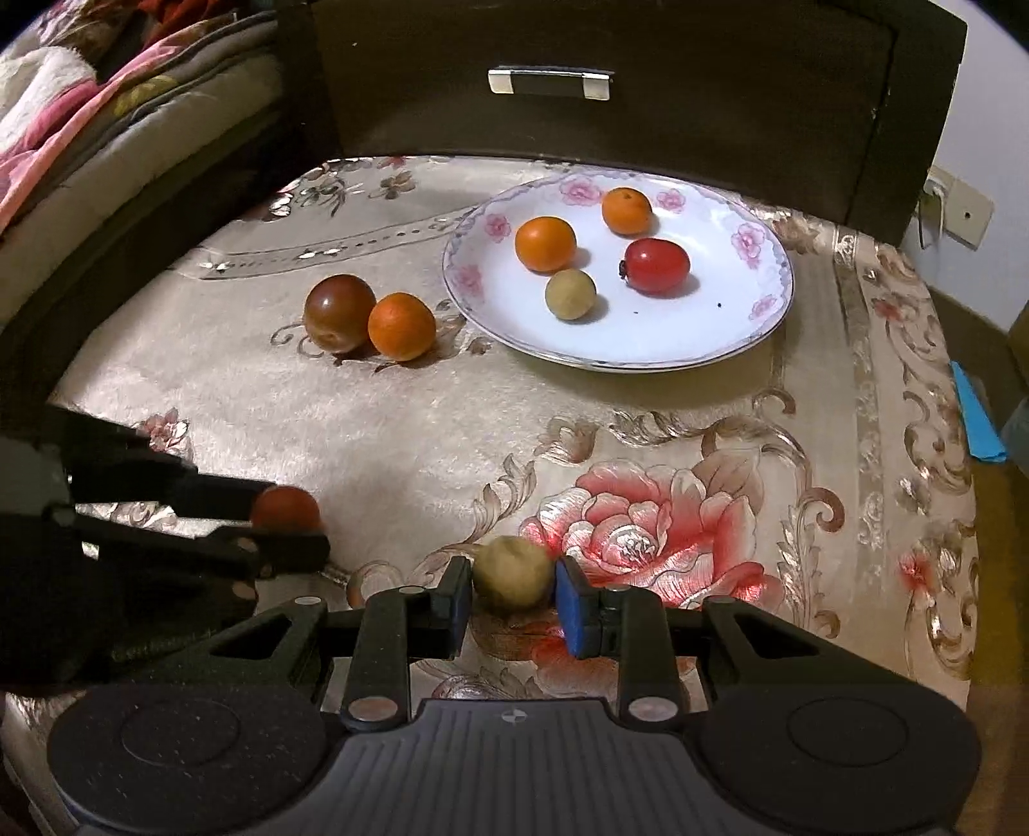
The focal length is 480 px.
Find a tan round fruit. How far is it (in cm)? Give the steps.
Position in the image: (512, 572)
Edge pixels: (514, 536), (514, 613)
Span in pixels = 613 - 536 = 77 px
True span ≈ 2.4 cm
Depth = focal length · true span / span in pixels = 480 · 2.4 / 77 = 15.0 cm
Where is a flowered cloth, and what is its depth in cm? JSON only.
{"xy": [643, 514], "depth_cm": 17.8}
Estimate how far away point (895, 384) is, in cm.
19.5
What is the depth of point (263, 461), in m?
0.210
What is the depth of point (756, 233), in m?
0.223
